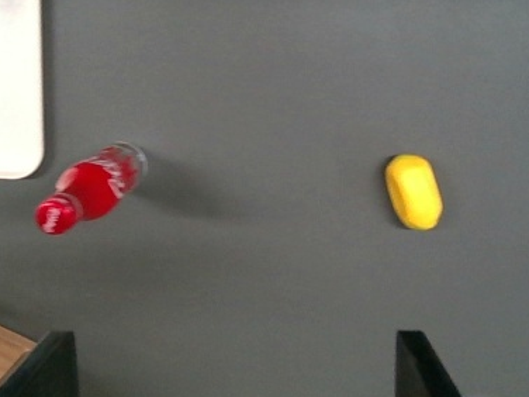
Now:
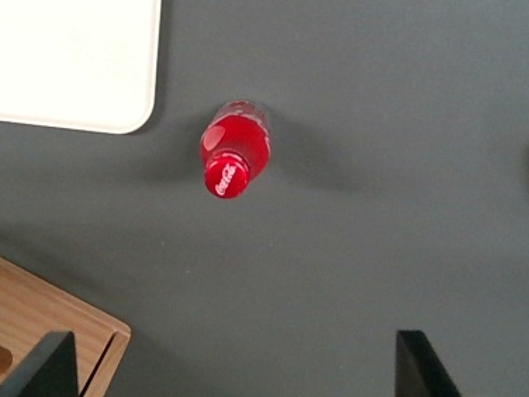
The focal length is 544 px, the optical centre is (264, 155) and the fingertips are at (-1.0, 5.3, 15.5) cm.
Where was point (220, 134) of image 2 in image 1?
[70, 179]
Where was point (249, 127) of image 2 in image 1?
[96, 172]
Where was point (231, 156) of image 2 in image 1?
[57, 200]
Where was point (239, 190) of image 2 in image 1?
[67, 227]
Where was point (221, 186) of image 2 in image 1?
[48, 225]
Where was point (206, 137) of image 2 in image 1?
[60, 181]
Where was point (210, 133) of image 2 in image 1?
[63, 178]
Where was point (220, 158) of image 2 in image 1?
[47, 202]
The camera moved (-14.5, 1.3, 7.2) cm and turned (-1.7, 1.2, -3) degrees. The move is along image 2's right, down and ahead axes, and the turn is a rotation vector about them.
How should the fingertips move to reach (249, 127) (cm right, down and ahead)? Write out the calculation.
Same point in image 1: (96, 172)
Lens distortion: small
Without the rotation = (96, 172) rotated by (1.7, -1.2, 3) degrees = (83, 147)
Disparity in x = 83 - 249 = -166 px
Pixels from centre = 83 - 264 = -181 px
Depth = (focal length * move right - pixels from centre * move ahead) / disparity = (544 * (-14.5) - (-181) * 7.2) / (-166) = (-7888 - (-1303.2)) / (-166) = -6584.8 / (-166) = 39.7 cm
Right of the camera = (x - centre x) * depth / focal length = (249 - 264) * 39.7 / 544 = -1.1 cm
Down from the camera = (y - centre y) * depth / focal length = (127 - 155) * 39.7 / 544 = -2.0 cm
Offset = (right, down, depth) - fingertips = (-1.1, -2.0, 39.7) - (-1.0, 5.3, 15.5) = (-0.1, -7.3, 24.2) cm
Between the fingers? no
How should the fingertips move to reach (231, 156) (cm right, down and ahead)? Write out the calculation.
Same point in image 1: (57, 200)
Lens distortion: small
Without the rotation = (57, 200) rotated by (1.7, -1.2, 3) degrees = (43, 173)
Disparity in x = 43 - 231 = -188 px
Pixels from centre = 43 - 264 = -221 px
Depth = (focal length * move right - pixels from centre * move ahead) / disparity = (544 * (-14.5) - (-221) * 7.2) / (-188) = (-7888 - (-1591.2)) / (-188) = -6296.8 / (-188) = 33.5 cm
Right of the camera = (x - centre x) * depth / focal length = (231 - 264) * 33.5 / 544 = -2.0 cm
Down from the camera = (y - centre y) * depth / focal length = (156 - 155) * 33.5 / 544 = 0.1 cm
Offset = (right, down, depth) - fingertips = (-2.0, 0.1, 33.5) - (-1.0, 5.3, 15.5) = (-1.0, -5.2, 18.0) cm
Between the fingers? no
